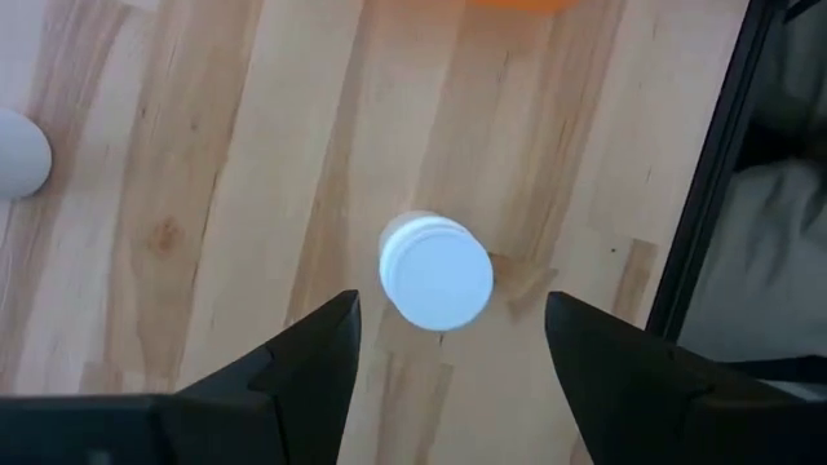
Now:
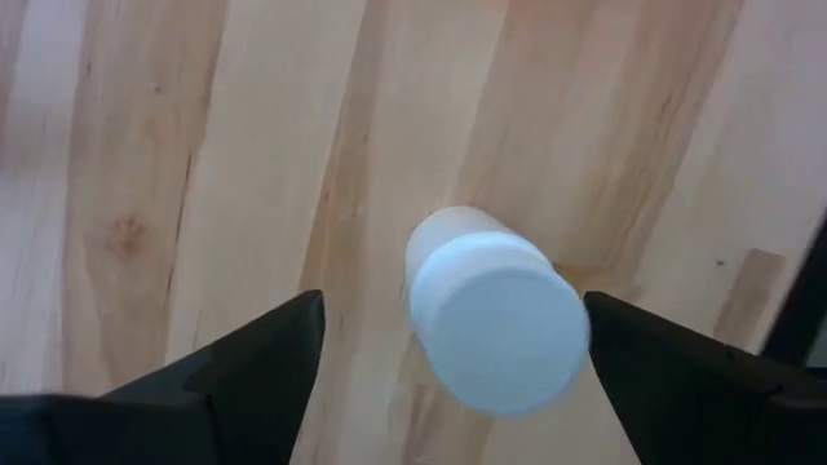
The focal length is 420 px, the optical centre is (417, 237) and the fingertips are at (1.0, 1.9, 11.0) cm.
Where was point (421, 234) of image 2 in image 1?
[389, 228]
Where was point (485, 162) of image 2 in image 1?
[436, 174]
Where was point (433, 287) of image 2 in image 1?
[391, 258]
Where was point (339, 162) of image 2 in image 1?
[328, 177]
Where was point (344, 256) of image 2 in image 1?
[331, 250]
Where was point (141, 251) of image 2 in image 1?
[174, 248]
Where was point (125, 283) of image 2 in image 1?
[160, 274]
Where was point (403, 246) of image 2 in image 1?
[376, 242]
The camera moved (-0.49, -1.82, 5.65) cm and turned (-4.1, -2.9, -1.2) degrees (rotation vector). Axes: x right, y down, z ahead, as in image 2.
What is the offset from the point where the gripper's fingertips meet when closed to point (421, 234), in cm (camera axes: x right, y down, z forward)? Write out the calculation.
Match in image 1: (389, 228)
Lens distortion: small
Without the rotation = (389, 228) rotated by (4.1, 2.9, 1.2) degrees = (411, 198)
Disparity in y = 198 - 234 = -36 px
Pixels from centre = 198 - 237 = -39 px
Depth = (focal length · move down - pixels from centre · move ahead) / disparity = (420 · (-1.82) - (-39) · 5.65) / (-36) = (-764.4 - (-220.35)) / (-36) = -544.05 / (-36) = 15.1 cm
Right of the camera = (x - centre x) · depth / focal length = (421 - 417) · 15.1 / 420 = 0.1 cm
Down from the camera = (y - centre y) · depth / focal length = (234 - 237) · 15.1 / 420 = -0.1 cm
Offset = (right, down, depth) - fingertips = (0.1, -0.1, 15.1) - (1.0, 1.9, 11.0) = (-0.9, -2.0, 4.1) cm
Is that point where the fingertips would close? no
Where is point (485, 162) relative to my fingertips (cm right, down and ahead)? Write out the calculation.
Match in image 1: (436, 174)
Lens distortion: small
Without the rotation = (436, 174) rotated by (4.1, 2.9, 1.2) degrees = (459, 143)
Disparity in x = 459 - 485 = -26 px
Pixels from centre = 459 - 417 = 42 px
Depth = (focal length · move right - pixels from centre · move ahead) / disparity = (420 · (-0.49) - 42 · 5.65) / (-26) = (-205.8 - 237.3) / (-26) = -443.1 / (-26) = 17.0 cm
Right of the camera = (x - centre x) · depth / focal length = (485 - 417) · 17.0 / 420 = 2.8 cm
Down from the camera = (y - centre y) · depth / focal length = (162 - 237) · 17.0 / 420 = -3.0 cm
Offset = (right, down, depth) - fingertips = (2.8, -3.0, 17.0) - (1.0, 1.9, 11.0) = (1.8, -4.9, 6.0) cm
Is that point where the fingertips would close? no
